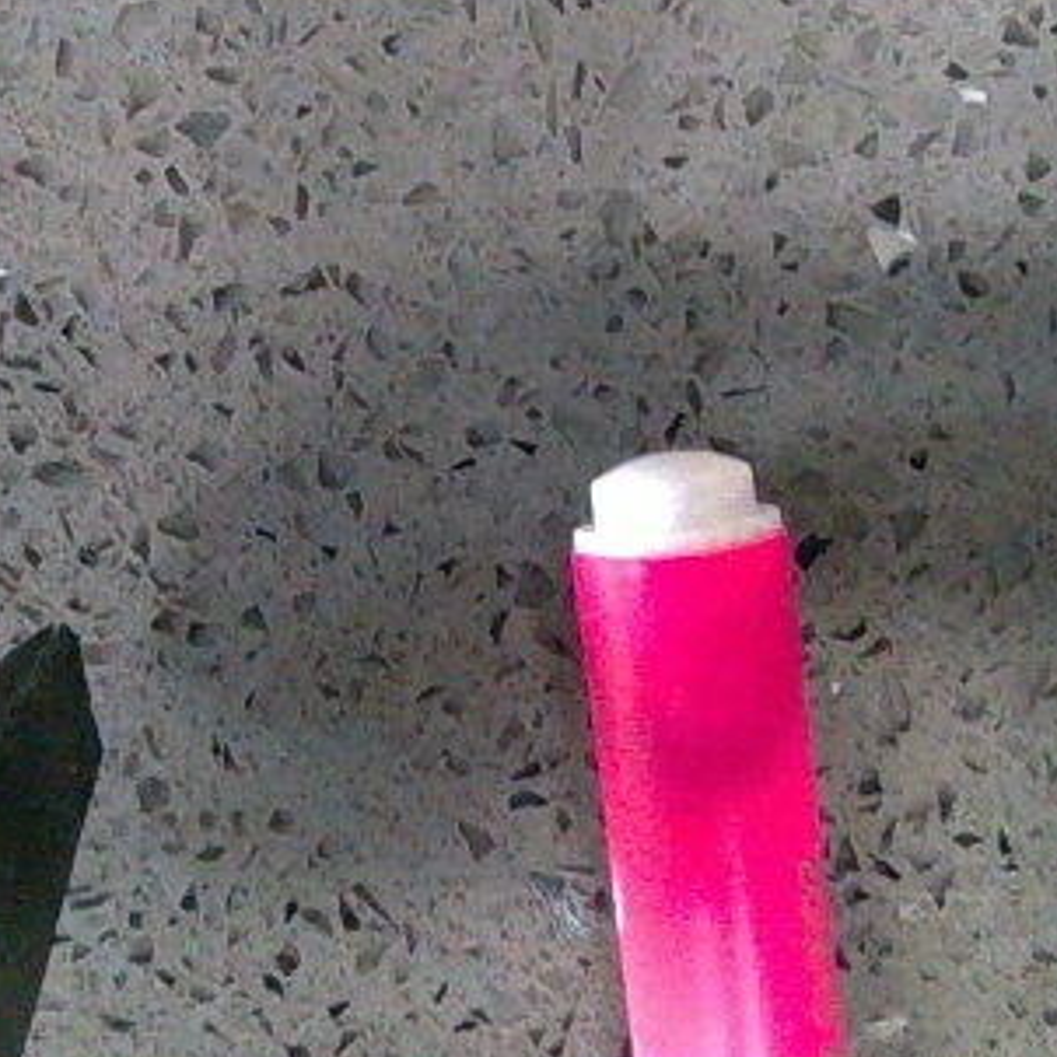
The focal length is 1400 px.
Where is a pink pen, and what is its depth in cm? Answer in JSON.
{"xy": [715, 873], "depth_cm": 9.4}
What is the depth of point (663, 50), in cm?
10.7
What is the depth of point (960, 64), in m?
0.10
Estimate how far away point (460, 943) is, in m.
0.11
